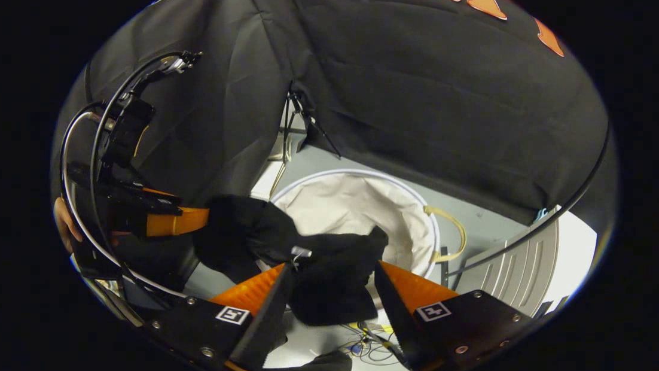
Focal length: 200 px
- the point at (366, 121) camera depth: 35.2 in
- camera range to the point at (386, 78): 25.4 in
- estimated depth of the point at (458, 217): 38.8 in
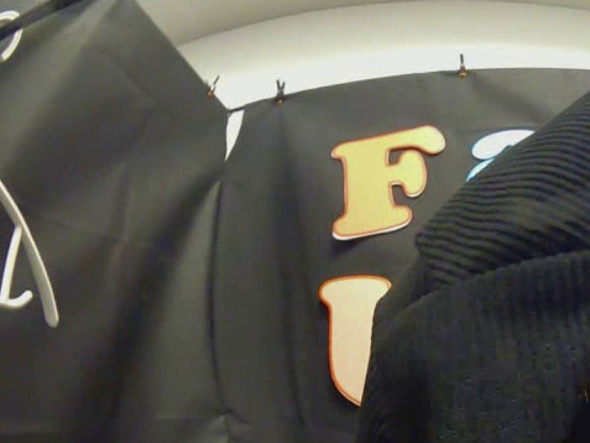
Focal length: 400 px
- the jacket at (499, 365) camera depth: 3.1 in
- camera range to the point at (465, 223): 4.2 in
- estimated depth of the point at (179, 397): 30.0 in
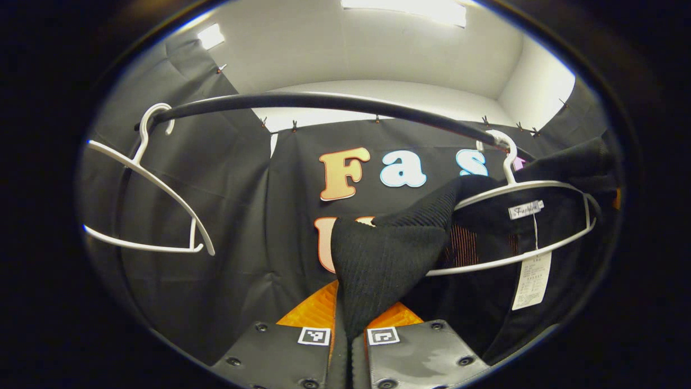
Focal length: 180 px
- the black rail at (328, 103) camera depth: 5.9 in
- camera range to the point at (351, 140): 40.8 in
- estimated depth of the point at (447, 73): 55.2 in
